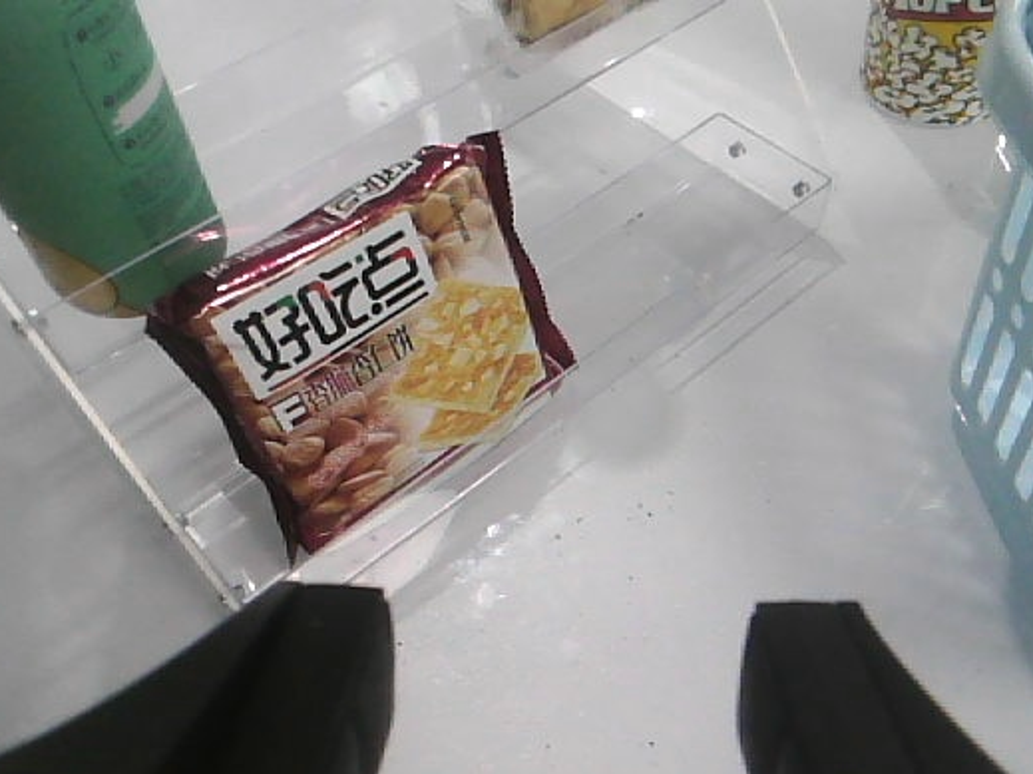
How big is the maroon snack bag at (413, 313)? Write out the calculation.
Real size ≈ 13.6 cm
Edge pixels: (227, 430), (521, 247)
Size in pixels = √((521 − 227)² + (430 − 247)²) = 346 px
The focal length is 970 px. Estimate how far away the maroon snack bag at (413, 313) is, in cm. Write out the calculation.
Distance from the camera = focal length × real size ÷ size in pixels = 970 × 13.6 ÷ 346 = 38.1 cm
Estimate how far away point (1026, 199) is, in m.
0.339
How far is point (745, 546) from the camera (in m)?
0.409
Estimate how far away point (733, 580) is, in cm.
40.0
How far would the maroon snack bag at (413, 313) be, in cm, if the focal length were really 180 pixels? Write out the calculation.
Distance from the camera = focal length × real size ÷ size in pixels = 180 × 13.6 ÷ 346 = 7.1 cm
